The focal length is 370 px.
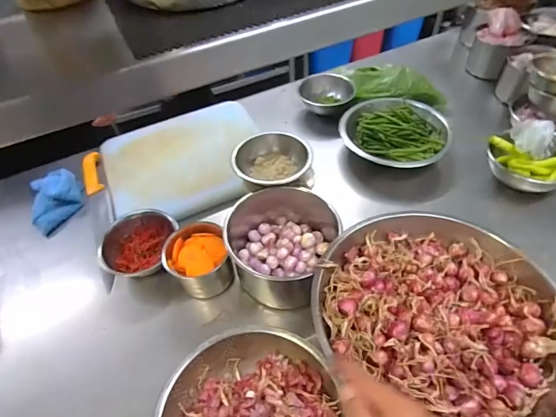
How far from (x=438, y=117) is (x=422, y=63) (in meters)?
0.55

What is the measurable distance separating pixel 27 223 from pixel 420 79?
42.06 inches

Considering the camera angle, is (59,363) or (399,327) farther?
(59,363)

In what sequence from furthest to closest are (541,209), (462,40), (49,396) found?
(462,40) → (541,209) → (49,396)

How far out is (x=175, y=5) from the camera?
1.157 feet

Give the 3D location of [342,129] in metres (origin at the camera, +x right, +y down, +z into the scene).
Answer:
(0.157, -0.194, 0.923)

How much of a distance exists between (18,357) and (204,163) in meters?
0.56

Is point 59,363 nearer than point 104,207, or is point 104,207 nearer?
point 59,363

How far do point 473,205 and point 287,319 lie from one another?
0.54 meters

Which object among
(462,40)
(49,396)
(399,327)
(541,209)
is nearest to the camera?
(399,327)

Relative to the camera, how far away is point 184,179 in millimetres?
935

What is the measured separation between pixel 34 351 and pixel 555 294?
2.742 ft

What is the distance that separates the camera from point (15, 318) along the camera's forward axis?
707mm

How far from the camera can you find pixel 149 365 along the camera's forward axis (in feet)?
2.15

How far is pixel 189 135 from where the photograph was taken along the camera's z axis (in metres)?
0.95

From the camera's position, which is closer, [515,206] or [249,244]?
[249,244]

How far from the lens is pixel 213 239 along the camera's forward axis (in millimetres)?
697

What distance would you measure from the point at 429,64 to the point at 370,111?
1.912ft

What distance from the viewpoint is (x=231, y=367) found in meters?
0.57

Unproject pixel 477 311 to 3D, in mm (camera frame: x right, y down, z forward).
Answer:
(286, 147, 547)

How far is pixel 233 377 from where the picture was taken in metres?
0.57

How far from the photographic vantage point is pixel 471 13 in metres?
1.23

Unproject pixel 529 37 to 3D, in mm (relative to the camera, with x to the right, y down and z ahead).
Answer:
(723, -494, 1102)
